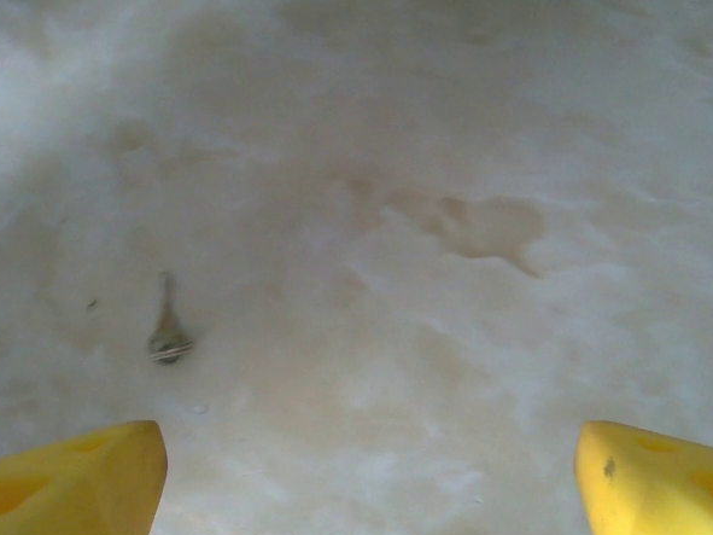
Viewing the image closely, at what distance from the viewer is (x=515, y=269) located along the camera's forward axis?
17.5 centimetres

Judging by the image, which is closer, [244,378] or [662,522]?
[662,522]

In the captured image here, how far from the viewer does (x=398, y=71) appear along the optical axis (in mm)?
188

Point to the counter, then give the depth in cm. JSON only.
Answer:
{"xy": [465, 152], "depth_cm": 18.2}

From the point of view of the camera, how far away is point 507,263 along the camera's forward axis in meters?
0.175

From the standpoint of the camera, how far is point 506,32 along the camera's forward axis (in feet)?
0.613

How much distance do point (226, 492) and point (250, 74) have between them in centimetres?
16.1

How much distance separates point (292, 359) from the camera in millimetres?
177

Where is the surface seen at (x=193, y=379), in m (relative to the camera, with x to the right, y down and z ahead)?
(-0.061, 0.042, 0.178)

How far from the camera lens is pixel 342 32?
192 mm

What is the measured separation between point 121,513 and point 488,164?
0.516 ft

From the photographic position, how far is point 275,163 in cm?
18.7

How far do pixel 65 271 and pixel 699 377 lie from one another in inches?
9.47

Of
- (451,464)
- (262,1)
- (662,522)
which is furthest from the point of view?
(262,1)

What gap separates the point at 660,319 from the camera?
169mm

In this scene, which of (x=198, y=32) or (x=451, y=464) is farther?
(x=198, y=32)

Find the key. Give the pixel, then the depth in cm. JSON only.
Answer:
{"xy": [167, 333], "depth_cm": 18.1}

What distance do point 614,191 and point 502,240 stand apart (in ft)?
0.153

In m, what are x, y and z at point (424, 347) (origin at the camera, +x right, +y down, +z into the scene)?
(0.025, 0.029, 0.174)
